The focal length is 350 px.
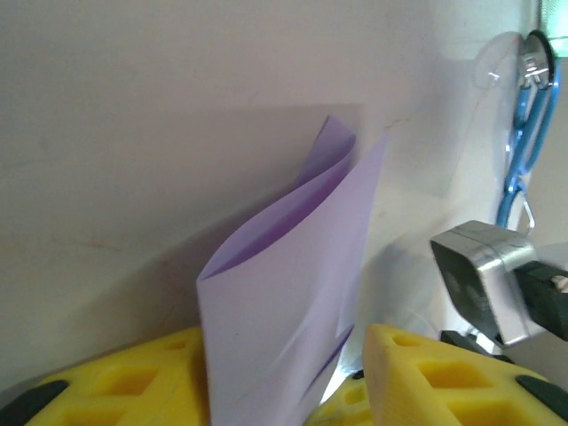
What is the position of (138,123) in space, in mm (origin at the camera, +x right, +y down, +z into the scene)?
(-31, -19, 73)

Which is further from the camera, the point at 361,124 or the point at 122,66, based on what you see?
the point at 361,124

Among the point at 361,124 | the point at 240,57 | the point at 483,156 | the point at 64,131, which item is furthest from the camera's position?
the point at 483,156

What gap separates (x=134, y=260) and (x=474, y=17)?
0.694ft

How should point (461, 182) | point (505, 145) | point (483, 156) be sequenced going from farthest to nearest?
point (505, 145) > point (483, 156) > point (461, 182)

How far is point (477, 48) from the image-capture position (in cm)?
20.4

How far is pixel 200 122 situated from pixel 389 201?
11.3 centimetres

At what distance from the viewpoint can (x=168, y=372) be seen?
6.8 cm

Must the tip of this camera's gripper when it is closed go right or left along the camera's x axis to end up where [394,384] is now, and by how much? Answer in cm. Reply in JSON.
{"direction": "right", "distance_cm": 2.0}

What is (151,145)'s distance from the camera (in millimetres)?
76

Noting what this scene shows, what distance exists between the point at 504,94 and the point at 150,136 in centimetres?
28.9

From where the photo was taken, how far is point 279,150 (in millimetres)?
105

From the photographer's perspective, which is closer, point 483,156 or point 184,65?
point 184,65

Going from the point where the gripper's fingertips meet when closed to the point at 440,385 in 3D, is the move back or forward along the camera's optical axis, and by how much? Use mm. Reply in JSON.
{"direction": "back", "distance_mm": 21}

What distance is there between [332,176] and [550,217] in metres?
0.542

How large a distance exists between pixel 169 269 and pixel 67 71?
0.160 ft

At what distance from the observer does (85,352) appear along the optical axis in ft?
0.255

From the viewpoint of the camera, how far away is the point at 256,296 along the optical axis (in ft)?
0.321

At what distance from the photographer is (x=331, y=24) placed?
0.108 metres

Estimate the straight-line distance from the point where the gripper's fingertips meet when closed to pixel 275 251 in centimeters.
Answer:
2.5

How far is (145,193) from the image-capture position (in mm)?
78

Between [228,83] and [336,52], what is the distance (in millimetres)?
45

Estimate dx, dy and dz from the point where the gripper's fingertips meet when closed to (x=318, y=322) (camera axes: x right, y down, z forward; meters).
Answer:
(0.012, 0.010, 0.047)

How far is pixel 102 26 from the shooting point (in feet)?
0.209

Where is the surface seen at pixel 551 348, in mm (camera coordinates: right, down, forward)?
(99, 50, 128)

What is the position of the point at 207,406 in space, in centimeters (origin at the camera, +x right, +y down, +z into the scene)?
(-1.9, 4.7, 8.3)

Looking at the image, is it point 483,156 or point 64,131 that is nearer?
point 64,131
